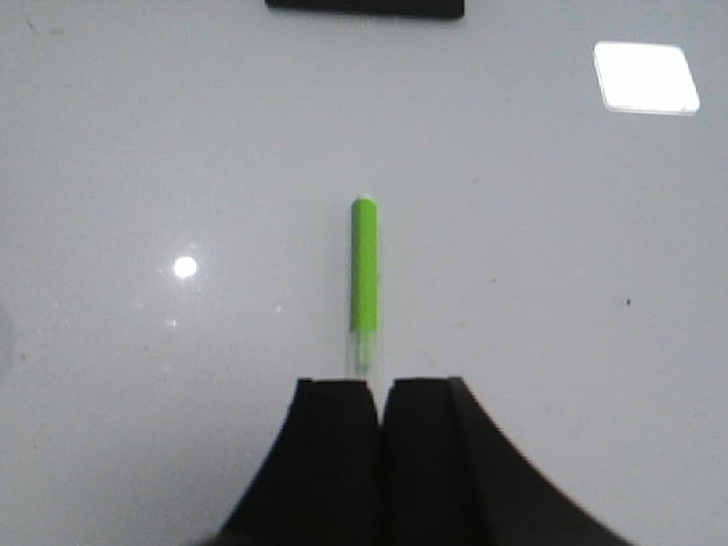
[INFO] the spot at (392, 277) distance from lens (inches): 15.8
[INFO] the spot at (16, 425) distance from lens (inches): 13.7
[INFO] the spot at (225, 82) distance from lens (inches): 19.0
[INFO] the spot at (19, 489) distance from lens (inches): 13.0
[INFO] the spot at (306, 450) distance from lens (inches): 3.7
